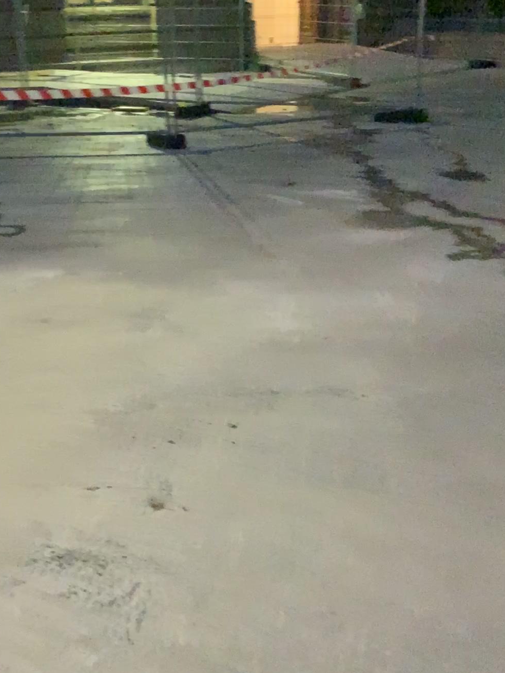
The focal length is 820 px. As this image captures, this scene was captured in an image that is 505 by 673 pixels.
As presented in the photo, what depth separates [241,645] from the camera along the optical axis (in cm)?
199

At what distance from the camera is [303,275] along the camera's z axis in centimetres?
486

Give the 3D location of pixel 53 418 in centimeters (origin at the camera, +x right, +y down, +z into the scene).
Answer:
(-77, 32, 314)

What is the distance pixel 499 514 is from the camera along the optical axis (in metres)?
2.55

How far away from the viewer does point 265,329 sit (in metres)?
4.03

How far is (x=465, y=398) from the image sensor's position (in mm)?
3305

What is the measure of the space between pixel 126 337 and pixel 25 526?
5.28ft

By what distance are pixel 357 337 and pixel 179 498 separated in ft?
5.26

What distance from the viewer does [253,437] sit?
9.81 feet

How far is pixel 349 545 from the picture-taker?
7.82ft

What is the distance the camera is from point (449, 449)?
2926 millimetres

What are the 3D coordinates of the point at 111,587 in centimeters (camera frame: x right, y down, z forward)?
(-38, 68, 218)

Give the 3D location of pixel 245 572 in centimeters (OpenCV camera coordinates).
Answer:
(-2, 65, 226)

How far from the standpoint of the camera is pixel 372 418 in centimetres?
315

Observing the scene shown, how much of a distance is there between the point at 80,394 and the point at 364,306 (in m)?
1.69
